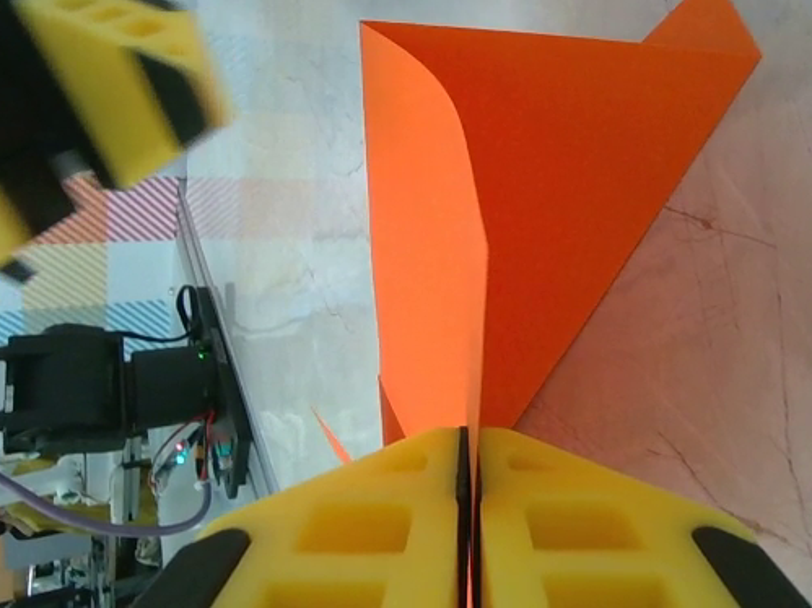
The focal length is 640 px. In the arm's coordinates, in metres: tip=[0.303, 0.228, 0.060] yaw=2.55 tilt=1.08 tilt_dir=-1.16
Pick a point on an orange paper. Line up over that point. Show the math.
Orange paper: pixel (544, 108)
Where the gripper would land: (702, 407)
Gap right in the picture ≈ -0.013 m
Gap up in the picture ≈ 0.057 m
Picture right, in the arm's axes = (cos(yaw), sin(yaw)) = (cos(2.55), sin(2.55)) = (-0.830, 0.558)
Picture up, in the arm's axes = (-sin(yaw), cos(yaw)) = (-0.558, -0.830)
Move = gap right × picture right + gap up × picture up = -0.013 × (-0.830, 0.558) + 0.057 × (-0.558, -0.830) = (-0.021, -0.055) m
Target = tip + move = (0.303, 0.228) + (-0.021, -0.055) = (0.282, 0.173) m
Distance to move = √((-0.021)² + (-0.055)²) = 0.059 m
Lined up to begin with (within 0.02 m)? 0.059 ≥ 0.02, so no
